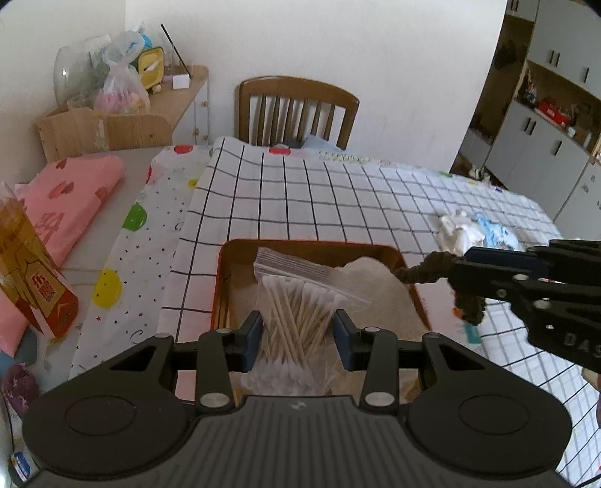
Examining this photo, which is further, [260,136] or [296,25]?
[260,136]

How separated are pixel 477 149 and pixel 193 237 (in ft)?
9.84

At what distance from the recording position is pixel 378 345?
0.299ft

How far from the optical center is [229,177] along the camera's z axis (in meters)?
0.41

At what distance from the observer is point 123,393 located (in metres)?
0.05

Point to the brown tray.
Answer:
(225, 263)

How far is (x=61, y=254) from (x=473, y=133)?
322.7 centimetres

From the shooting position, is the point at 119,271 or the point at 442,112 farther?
the point at 442,112

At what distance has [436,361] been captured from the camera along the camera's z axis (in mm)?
73

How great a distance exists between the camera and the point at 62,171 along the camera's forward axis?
35.5 cm

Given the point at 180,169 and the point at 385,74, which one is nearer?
the point at 180,169

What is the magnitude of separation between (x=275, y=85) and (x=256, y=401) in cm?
105.6

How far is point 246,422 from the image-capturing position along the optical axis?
0.05 meters

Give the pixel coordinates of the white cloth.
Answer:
(379,293)

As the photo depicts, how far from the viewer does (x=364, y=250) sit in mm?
280

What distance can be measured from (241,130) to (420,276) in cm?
103.1

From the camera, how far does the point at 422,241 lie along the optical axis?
1.281 feet

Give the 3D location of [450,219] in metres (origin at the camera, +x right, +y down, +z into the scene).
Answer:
(0.256, -0.052, 0.421)

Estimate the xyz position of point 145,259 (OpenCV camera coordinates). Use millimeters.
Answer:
(-179, 11, 296)
